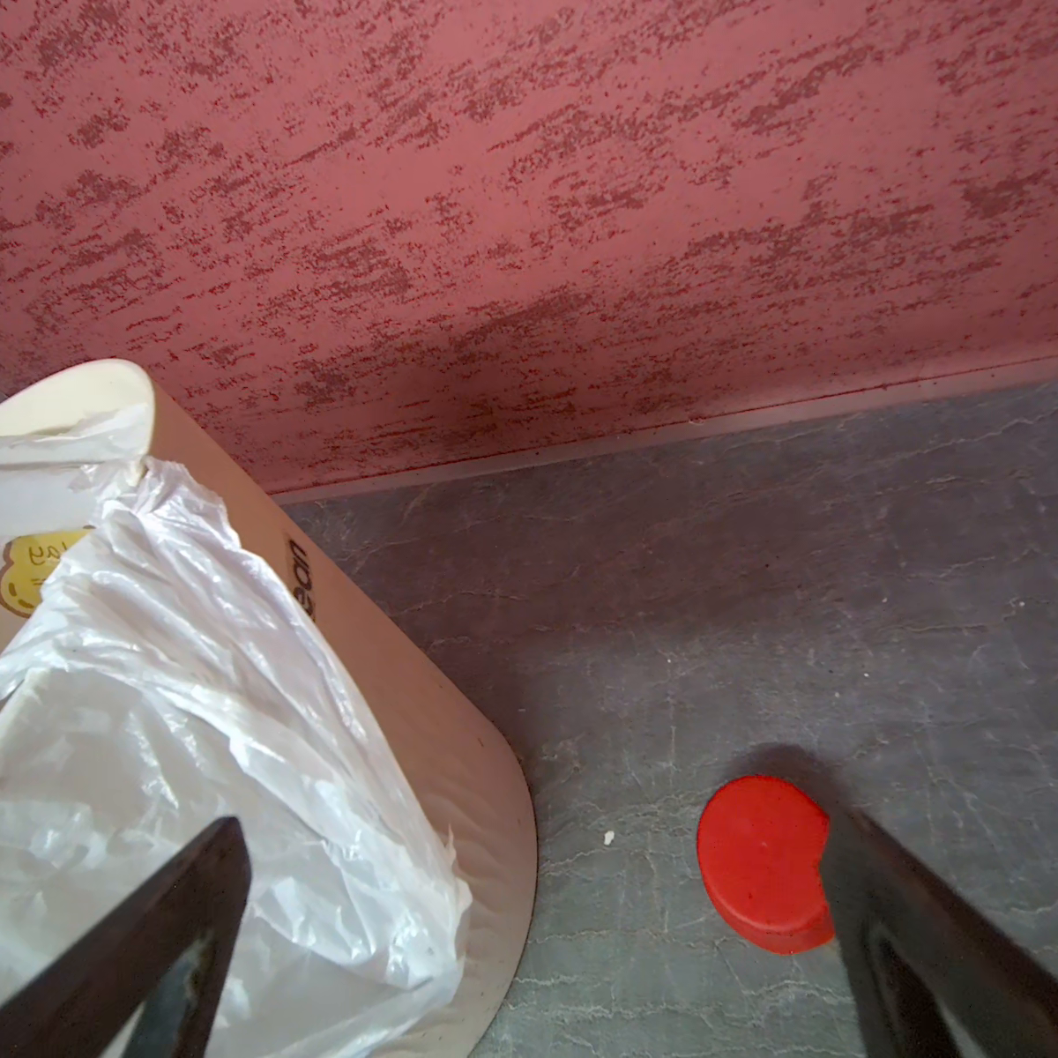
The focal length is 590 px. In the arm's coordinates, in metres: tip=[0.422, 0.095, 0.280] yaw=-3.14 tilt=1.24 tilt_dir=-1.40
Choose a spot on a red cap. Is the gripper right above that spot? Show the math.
Red cap: at (760, 824)
Where the gripper would land: (783, 1011)
Offset right in the image ≈ 0.011 m (as if seen from straight overhead; perspective puts the point's pixel left of the landing spot)
Offset up in the image ≈ 0.065 m
Image right, in the arm's axes = (cos(yaw), sin(yaw)) = (cos(-3.14), sin(-3.14)) = (-1.000, -0.002)
Image up, in the arm's axes = (-sin(yaw), cos(yaw)) = (0.002, -1.000)
Move = offset right × image right + offset up × image up = 0.011 × (-1.000, -0.002) + 0.065 × (0.002, -1.000) = (-0.011, -0.065) m
New position = tip + move = (0.422, 0.095) + (-0.011, -0.065) = (0.411, 0.030) m
Distance to move = √((-0.011)² + (-0.065)²) = 0.066 m
Lined up (within 0.02 m)? 0.066 ≥ 0.02, so no
